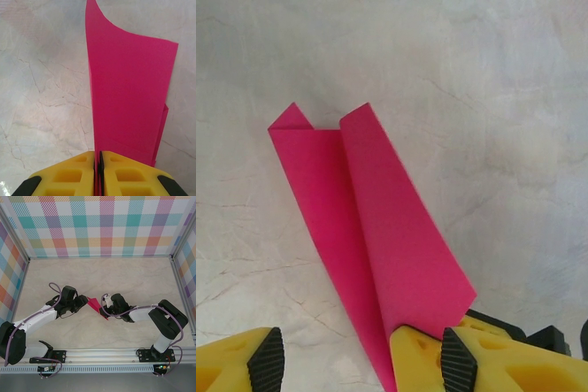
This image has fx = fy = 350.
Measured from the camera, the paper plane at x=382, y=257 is 17 cm away.
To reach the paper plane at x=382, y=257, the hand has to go right.
